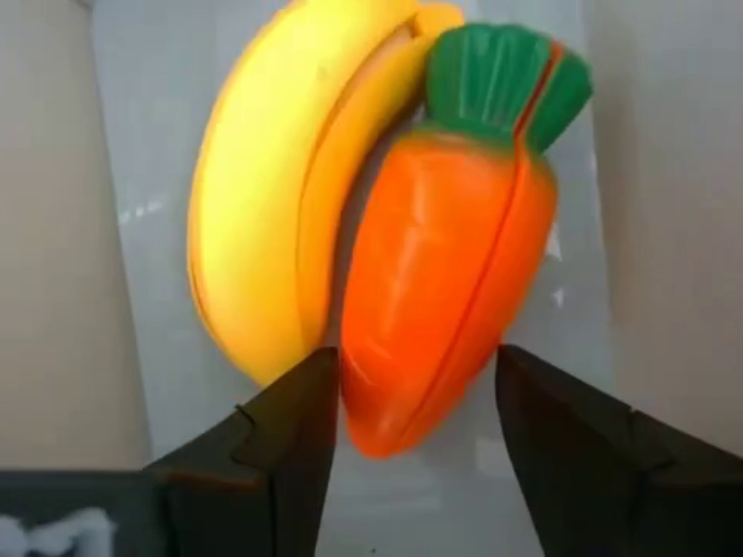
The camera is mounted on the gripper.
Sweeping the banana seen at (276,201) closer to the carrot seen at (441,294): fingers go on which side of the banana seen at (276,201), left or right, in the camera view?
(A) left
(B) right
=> (A) left
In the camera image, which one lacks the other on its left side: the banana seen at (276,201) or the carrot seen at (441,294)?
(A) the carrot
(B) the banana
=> (B) the banana
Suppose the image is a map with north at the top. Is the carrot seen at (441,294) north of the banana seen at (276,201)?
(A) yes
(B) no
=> (B) no
